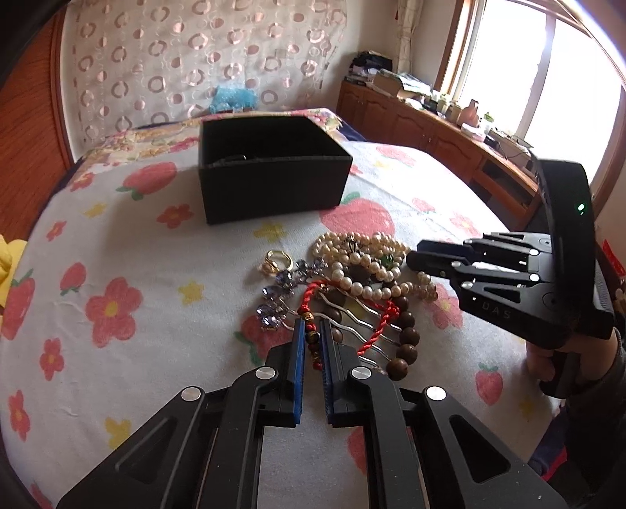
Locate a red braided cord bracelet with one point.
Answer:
(344,313)

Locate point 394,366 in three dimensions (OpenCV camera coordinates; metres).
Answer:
(0.047, 0.057, 0.124)

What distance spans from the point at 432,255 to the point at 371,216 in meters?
0.083

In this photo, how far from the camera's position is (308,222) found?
0.700 feet

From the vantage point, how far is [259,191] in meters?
0.184

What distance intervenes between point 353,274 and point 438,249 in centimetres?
8.0

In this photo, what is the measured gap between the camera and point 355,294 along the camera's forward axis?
0.151 m

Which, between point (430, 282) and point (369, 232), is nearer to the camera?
point (430, 282)

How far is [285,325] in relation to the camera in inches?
5.49

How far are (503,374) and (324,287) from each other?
0.174 metres

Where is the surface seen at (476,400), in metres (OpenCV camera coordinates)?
(0.120, 0.099, 0.126)

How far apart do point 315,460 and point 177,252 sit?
17.2 centimetres

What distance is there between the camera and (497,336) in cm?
16.5

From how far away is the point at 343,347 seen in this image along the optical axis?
0.322ft

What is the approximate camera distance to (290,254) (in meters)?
0.186

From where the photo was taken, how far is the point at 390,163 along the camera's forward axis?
0.336 m

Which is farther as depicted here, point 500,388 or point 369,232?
point 369,232

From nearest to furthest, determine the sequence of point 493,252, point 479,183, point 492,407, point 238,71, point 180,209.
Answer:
point 492,407 → point 493,252 → point 180,209 → point 479,183 → point 238,71
